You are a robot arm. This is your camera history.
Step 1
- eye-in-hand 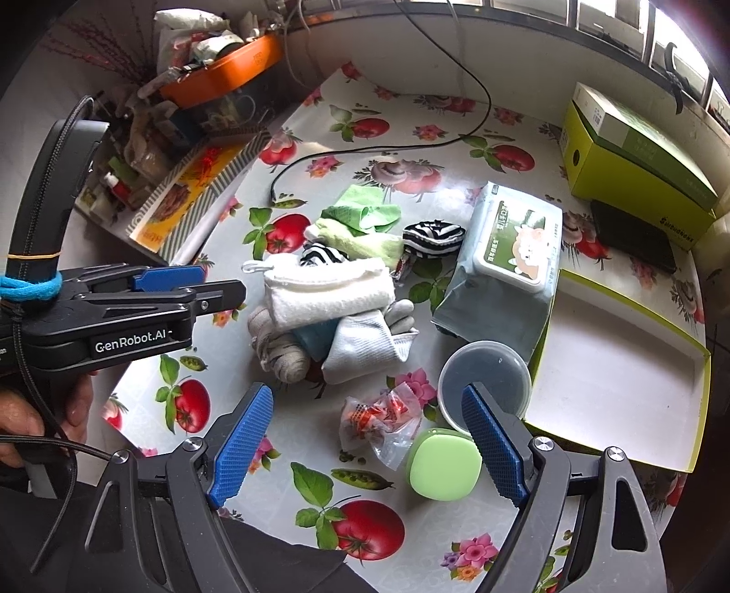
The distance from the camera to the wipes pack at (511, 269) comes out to 7.9 inches.
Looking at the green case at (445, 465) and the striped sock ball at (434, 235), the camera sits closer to the green case.
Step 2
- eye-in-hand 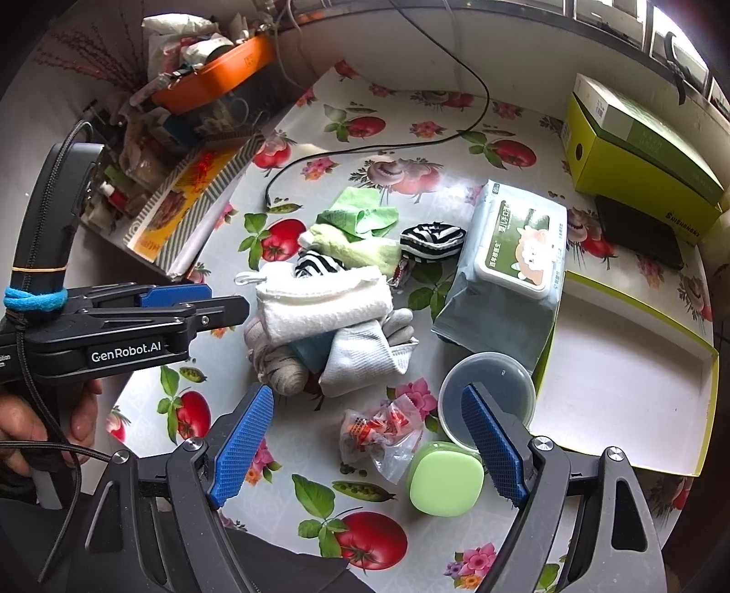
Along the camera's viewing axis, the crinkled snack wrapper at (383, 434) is 8.3 inches out.
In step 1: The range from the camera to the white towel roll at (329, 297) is 8.7 inches.
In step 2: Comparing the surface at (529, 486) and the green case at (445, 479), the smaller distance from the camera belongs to the surface at (529, 486).
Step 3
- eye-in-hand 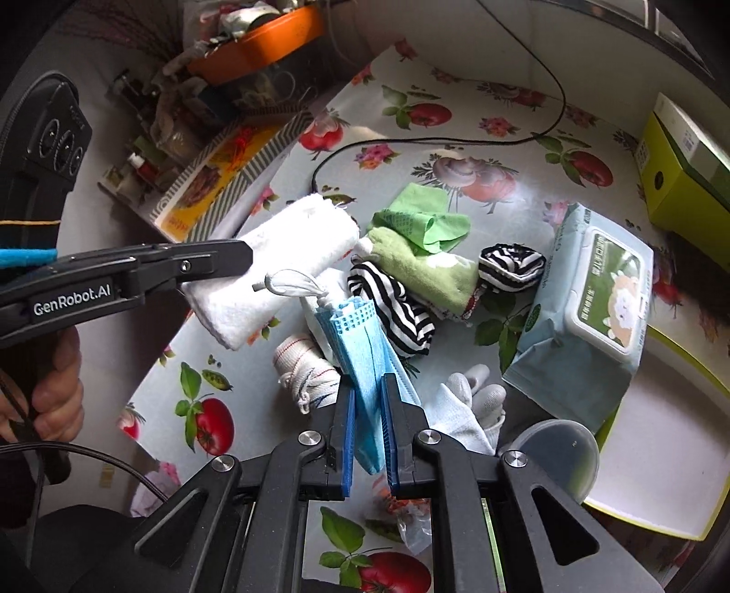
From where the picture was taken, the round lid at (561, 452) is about 4.9 inches away.
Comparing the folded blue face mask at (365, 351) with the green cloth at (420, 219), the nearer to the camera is the folded blue face mask.
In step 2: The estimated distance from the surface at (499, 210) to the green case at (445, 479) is 8.6 inches.
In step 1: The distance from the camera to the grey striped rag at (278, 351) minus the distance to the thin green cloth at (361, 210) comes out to -1.8 inches.
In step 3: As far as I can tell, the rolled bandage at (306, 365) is 8.4 inches from the camera.
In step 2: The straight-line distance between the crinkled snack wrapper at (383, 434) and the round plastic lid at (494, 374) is 3.9 inches.
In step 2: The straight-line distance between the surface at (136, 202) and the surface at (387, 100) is 25.5 inches.
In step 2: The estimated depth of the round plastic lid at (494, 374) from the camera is 6.9 inches.
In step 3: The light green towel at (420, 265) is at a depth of 8.4 inches.
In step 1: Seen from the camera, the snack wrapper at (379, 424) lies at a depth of 8.4 inches.
